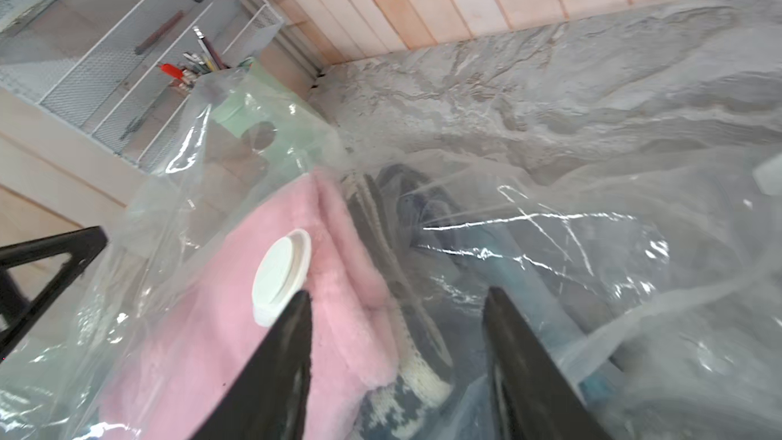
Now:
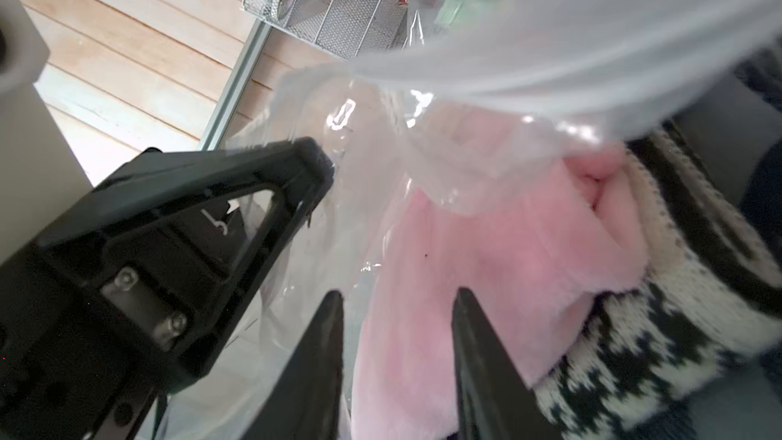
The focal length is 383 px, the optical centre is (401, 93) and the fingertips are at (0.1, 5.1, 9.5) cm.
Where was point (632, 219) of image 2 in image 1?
[390, 335]
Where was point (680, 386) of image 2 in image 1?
[404, 437]
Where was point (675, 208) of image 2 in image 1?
[410, 325]
